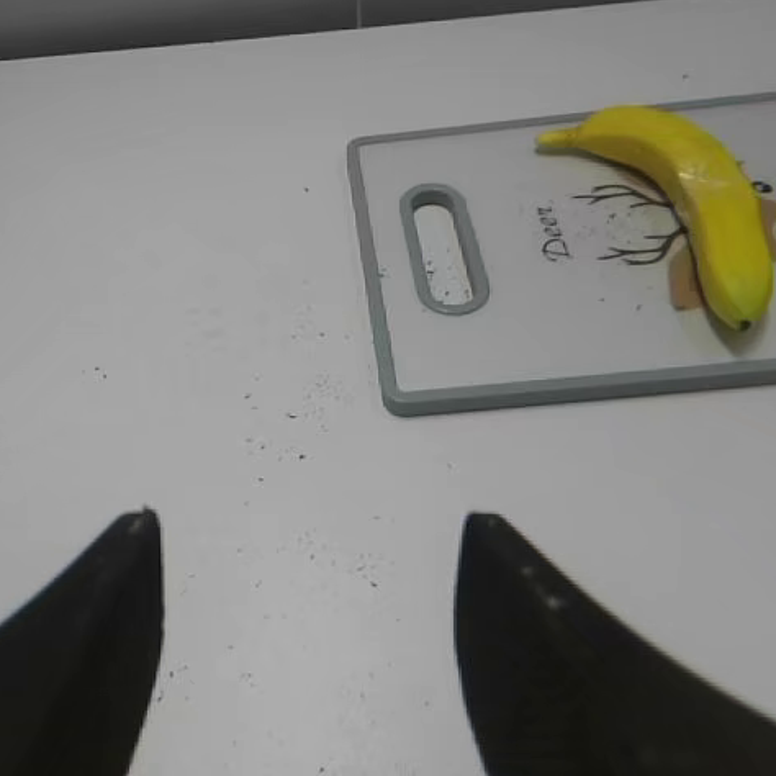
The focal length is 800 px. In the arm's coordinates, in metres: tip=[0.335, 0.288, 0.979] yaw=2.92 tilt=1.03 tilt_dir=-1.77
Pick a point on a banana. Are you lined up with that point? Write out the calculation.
Banana: at (662, 144)
Where the gripper would land, going straight down: below the image
Offset right in the image: about 0.200 m
Offset up in the image: about 0.341 m
Image right, in the arm's axes = (cos(yaw), sin(yaw)) = (cos(2.92), sin(2.92)) = (-0.976, 0.220)
Image up, in the arm's axes = (-sin(yaw), cos(yaw)) = (-0.220, -0.976)
Move = offset right * image right + offset up * image up = 0.200 * (-0.976, 0.220) + 0.341 * (-0.220, -0.976) = (-0.270, -0.289) m
Goal = tip + move = (0.335, 0.288) + (-0.270, -0.289) = (0.065, -0.001) m
Length of the move = sqrt((-0.270)^2 + (-0.289)^2) = 0.396 m
Lined up (within 0.02 m)? 0.396 >= 0.02, so no
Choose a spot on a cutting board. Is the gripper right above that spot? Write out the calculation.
Cutting board: at (557, 293)
Where the gripper would land, going straight down: below the image
Offset right in the image: about 0.131 m
Offset up in the image: about 0.254 m
Image right, in the arm's axes = (cos(yaw), sin(yaw)) = (cos(2.92), sin(2.92)) = (-0.976, 0.220)
Image up, in the arm's axes = (-sin(yaw), cos(yaw)) = (-0.220, -0.976)
Move = offset right * image right + offset up * image up = 0.131 * (-0.976, 0.220) + 0.254 * (-0.220, -0.976) = (-0.184, -0.219) m
Goal = tip + move = (0.335, 0.288) + (-0.184, -0.219) = (0.151, 0.069) m
Length of the move = sqrt((-0.184)^2 + (-0.219)^2) = 0.286 m
Lined up (within 0.02 m)? 0.286 >= 0.02, so no
